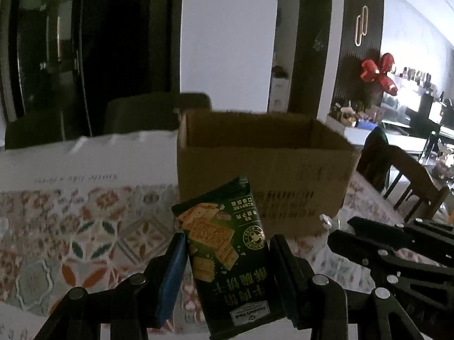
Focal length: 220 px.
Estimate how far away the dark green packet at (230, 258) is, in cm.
12.1
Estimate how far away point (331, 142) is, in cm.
31.3
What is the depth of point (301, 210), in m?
0.284
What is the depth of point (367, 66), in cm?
188.8
